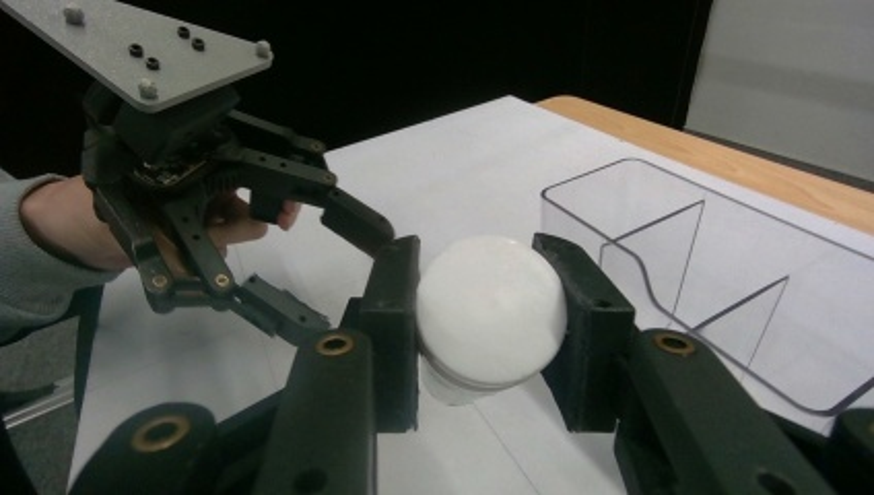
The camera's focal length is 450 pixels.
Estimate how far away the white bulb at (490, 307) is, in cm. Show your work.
True size ≈ 3.0 cm
Endpoints: (483, 235), (498, 387)
Size in the image = sqrt((498 - 483)^2 + (387 - 235)^2) = 153 px
Depth = focal length * true size / size in the image = 450 * 3.0 / 153 = 8.8 cm
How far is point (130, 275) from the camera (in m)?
0.36
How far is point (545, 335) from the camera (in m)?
0.08
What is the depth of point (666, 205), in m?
0.21
